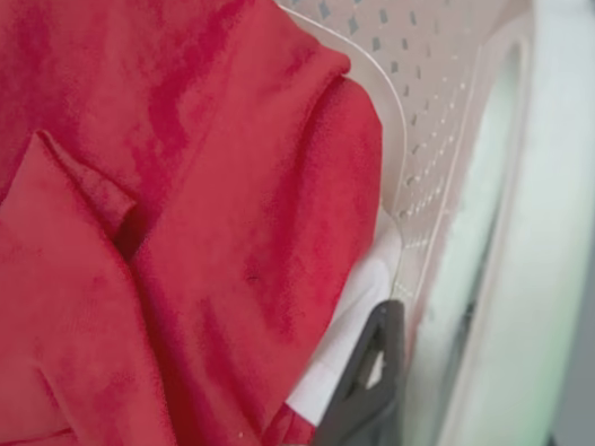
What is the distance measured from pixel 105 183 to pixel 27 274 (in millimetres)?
39

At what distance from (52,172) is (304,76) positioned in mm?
91

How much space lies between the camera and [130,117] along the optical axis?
219mm

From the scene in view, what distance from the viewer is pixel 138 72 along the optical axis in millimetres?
220

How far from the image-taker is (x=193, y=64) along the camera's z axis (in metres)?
0.220

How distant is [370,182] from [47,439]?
0.146 meters

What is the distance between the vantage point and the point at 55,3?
0.229 m

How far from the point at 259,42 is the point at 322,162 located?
0.046 meters

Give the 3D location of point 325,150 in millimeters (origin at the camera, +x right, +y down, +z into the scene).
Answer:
(11, -26, 209)

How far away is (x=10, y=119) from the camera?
224 millimetres

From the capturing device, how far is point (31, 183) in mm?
211

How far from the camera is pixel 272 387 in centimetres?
18.8

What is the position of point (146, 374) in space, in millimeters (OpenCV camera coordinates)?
(-47, 48, 185)

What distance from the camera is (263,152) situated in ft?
0.659

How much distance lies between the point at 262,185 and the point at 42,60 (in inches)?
3.67

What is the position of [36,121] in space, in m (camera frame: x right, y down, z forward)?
(-0.090, -0.035, 0.225)

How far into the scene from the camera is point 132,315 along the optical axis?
7.49 inches
